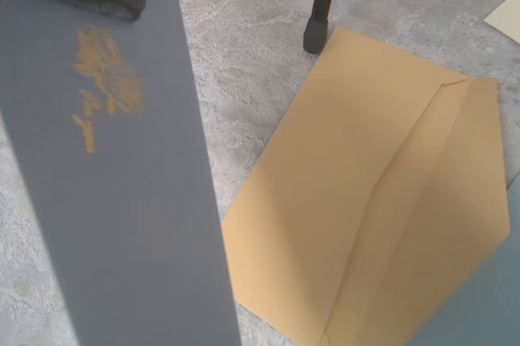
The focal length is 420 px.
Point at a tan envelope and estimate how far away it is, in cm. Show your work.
Location: (367, 205)
Edges: (296, 344), (457, 72)
Size in pixels = √((457 − 296)² + (344 − 72)²) = 316 px
Physical size ≈ 22.0 cm
Depth = focal length × physical size / size in pixels = 420 × 22.0 / 316 = 29.2 cm
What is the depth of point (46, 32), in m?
0.084
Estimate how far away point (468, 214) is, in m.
0.281
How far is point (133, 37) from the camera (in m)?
0.107
